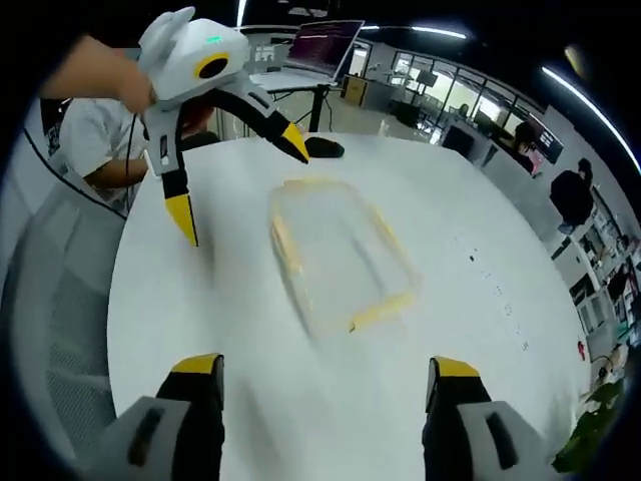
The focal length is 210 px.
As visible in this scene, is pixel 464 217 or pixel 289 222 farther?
pixel 464 217

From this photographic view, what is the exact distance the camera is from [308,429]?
0.494ft

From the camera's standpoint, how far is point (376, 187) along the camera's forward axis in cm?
39.5

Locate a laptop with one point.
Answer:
(326, 35)

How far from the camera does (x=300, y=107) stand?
9.205ft

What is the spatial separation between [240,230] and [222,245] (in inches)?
1.32

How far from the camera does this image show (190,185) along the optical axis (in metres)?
0.33

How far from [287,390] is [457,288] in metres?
0.28

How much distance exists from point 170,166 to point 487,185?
93.1 centimetres

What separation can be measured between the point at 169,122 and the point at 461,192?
0.64 meters

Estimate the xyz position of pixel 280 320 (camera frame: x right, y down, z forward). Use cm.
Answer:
(-4.4, 6.9, 21.6)

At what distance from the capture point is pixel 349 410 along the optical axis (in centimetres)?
16.7

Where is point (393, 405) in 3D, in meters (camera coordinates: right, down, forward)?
(0.075, 0.157, 0.173)

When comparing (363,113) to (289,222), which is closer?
(289,222)

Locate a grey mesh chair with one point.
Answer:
[50,301]

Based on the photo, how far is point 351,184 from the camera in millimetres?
387

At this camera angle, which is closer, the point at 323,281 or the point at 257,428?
the point at 257,428

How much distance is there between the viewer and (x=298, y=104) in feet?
9.57

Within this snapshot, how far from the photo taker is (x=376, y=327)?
0.744 feet
